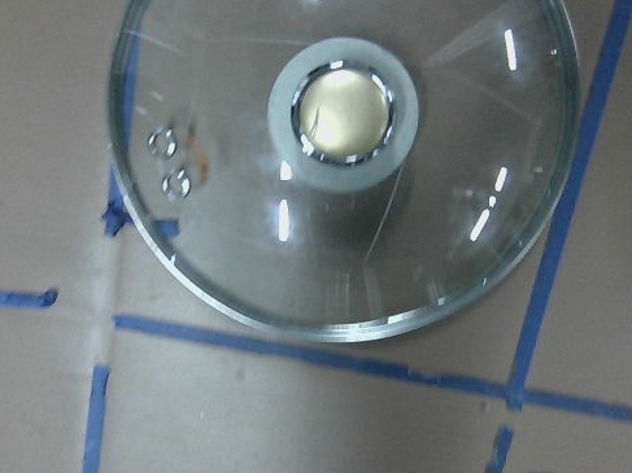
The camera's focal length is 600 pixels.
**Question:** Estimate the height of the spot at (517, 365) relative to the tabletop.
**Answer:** Roughly 0.0 cm.

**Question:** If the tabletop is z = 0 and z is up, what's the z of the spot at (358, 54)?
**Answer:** Roughly 2.8 cm.

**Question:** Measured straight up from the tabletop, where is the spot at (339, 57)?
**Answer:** Roughly 3.2 cm.

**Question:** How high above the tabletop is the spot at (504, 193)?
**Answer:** Roughly 0.0 cm.

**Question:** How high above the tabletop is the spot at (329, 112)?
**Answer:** Roughly 3.9 cm.

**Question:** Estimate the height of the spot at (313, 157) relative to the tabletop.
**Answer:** Roughly 3.4 cm.

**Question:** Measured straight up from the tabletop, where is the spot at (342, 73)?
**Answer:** Roughly 3.7 cm.

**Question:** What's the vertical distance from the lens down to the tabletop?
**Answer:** Roughly 32.8 cm.

